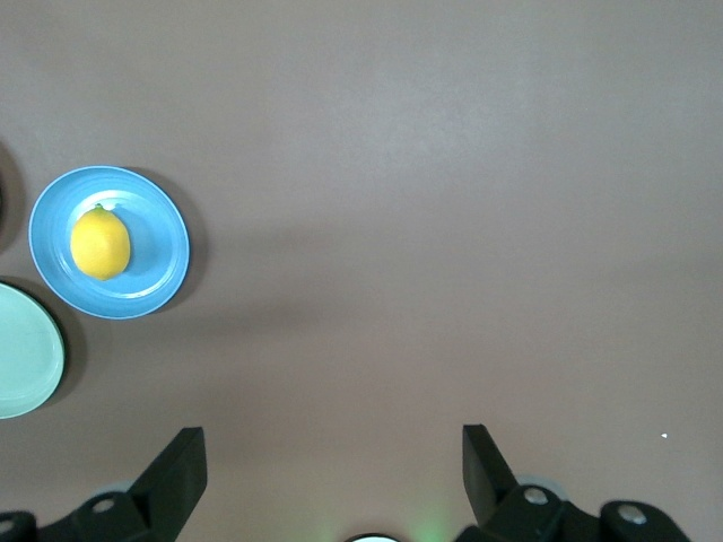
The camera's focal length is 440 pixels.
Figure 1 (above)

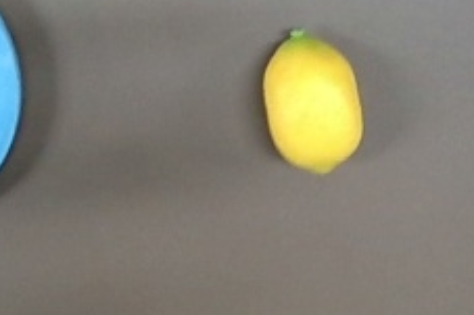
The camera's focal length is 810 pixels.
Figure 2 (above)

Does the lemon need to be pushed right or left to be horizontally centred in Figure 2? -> left
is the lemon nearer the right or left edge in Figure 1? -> left
